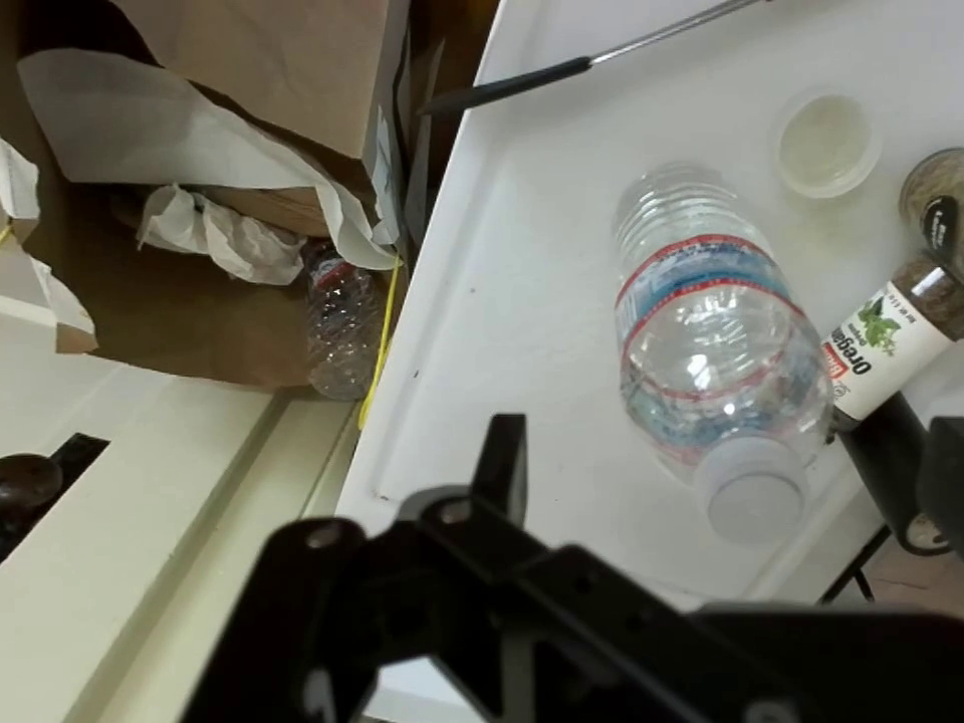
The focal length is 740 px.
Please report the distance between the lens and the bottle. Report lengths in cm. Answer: 20.8
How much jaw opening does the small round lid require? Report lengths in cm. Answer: 4.5
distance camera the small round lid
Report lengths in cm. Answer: 32.4
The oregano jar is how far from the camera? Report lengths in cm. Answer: 34.1
